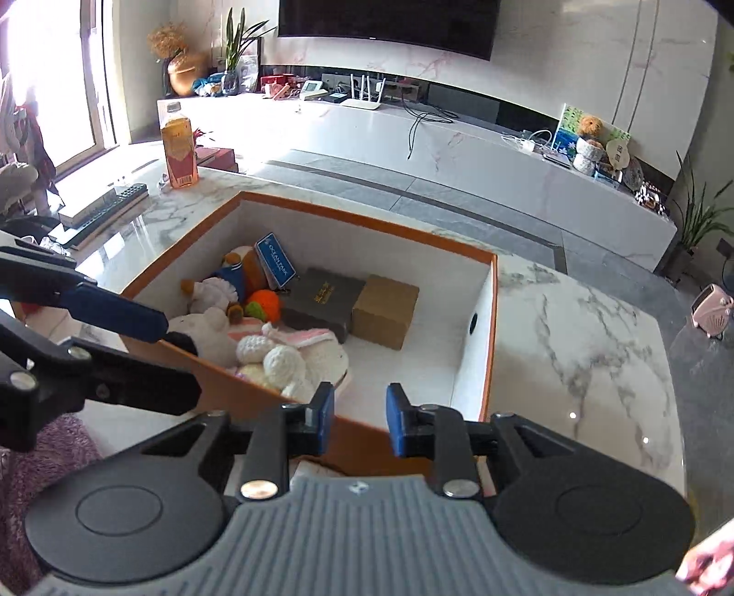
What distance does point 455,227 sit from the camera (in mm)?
1376

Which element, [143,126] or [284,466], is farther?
[143,126]

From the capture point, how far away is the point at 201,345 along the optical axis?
264mm

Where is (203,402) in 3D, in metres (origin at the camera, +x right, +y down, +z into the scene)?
(-0.133, 0.079, 0.260)

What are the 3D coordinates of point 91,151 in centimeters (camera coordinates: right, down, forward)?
(-214.7, -124.2, 187.1)

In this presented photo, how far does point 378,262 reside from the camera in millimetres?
377

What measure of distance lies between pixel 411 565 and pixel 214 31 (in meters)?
2.808

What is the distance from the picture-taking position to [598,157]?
1.276 m

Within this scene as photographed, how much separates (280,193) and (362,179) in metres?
1.103

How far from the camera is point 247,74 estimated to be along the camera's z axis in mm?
1803

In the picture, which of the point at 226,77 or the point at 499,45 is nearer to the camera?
the point at 499,45

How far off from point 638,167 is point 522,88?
0.750 m

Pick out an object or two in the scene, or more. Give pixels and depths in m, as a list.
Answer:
- red box (218, 158): 0.973 m
- red label (179, 151): 0.564 m
- orange-edged white box (367, 221): 0.348 m
- brown carton (386, 312): 0.354 m
- blue tag (275, 264): 0.387 m

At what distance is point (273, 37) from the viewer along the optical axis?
1.618 m

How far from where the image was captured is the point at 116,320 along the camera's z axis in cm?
13.4

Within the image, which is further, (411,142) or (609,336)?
(411,142)

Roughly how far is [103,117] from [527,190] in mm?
3000

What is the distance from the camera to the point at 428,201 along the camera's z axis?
151.7cm
